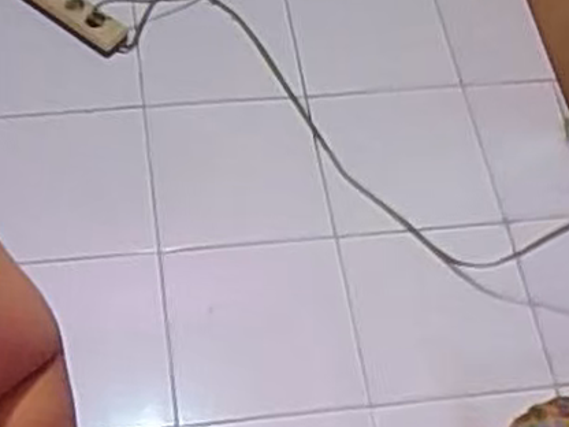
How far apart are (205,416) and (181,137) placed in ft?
1.662

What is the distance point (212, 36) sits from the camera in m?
1.882

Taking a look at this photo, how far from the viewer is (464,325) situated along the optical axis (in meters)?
1.583

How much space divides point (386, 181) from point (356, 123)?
141mm

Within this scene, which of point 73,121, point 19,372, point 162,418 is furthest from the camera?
point 73,121

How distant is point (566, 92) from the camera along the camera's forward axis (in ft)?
6.098

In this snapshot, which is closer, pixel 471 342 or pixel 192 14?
pixel 471 342

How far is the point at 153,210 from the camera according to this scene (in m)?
1.663

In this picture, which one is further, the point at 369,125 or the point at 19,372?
the point at 369,125

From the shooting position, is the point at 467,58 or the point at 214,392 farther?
the point at 467,58

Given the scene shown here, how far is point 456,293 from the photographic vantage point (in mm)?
1609

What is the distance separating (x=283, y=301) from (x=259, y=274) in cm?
6.4

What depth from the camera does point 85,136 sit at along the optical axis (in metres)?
1.725

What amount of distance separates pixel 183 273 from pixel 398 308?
1.157 ft

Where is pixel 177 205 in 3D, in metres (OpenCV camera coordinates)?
(-0.183, -0.013, 1.664)

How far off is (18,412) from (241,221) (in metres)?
1.256

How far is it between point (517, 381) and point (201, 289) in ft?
1.693

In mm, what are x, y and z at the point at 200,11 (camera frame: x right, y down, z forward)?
(-165, -395, 1909)

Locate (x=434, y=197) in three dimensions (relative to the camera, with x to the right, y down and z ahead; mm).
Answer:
(256, -27, 1699)

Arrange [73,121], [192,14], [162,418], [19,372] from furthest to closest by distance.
[192,14] → [73,121] → [162,418] → [19,372]

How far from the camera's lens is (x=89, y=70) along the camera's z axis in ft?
6.150

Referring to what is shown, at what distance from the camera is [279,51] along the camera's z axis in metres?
1.844

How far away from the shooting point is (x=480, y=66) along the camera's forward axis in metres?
1.908
